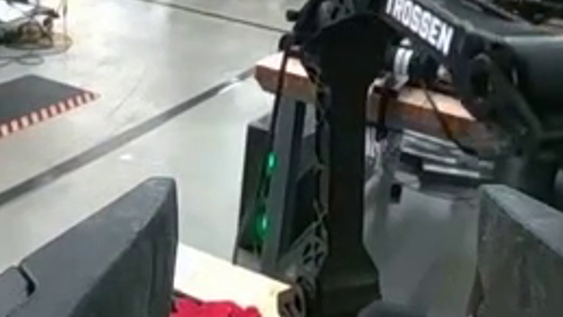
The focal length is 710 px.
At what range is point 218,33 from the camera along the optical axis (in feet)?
15.963

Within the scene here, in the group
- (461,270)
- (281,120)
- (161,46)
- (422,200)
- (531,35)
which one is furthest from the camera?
(161,46)

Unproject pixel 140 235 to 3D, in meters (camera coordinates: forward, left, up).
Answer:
(0.085, 0.017, -0.009)

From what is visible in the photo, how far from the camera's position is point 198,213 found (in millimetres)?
2698

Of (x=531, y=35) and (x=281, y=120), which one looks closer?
(x=531, y=35)

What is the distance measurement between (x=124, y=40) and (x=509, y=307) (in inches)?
179.75

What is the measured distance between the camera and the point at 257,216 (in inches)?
93.22

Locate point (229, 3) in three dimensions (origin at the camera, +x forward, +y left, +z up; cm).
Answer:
(557.2, 41.9, 125.1)

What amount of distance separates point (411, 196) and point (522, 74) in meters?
2.451

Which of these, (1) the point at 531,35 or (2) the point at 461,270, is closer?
(1) the point at 531,35

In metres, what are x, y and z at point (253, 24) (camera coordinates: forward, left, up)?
(5.130, 0.209, 0.988)

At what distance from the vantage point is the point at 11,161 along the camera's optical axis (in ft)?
9.532

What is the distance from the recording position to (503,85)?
1.333 feet

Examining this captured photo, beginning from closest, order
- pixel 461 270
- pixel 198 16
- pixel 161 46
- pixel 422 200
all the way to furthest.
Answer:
pixel 461 270 < pixel 422 200 < pixel 161 46 < pixel 198 16

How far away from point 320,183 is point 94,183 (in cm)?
227.8

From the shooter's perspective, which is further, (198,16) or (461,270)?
(198,16)

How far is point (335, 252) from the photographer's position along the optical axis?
0.686m

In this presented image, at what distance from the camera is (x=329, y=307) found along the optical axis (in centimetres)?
70.0

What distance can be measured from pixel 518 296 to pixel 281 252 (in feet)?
6.830

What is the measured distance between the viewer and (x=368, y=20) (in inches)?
24.36

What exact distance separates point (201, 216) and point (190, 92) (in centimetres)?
125.0

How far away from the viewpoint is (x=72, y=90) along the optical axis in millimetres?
3641

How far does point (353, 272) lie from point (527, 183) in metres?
0.321
